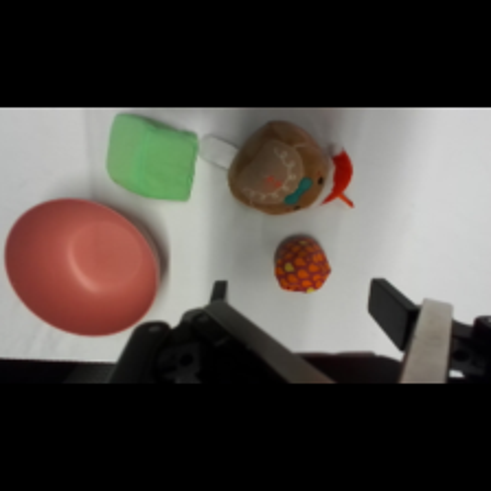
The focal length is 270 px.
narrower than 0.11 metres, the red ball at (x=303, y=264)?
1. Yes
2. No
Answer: 1
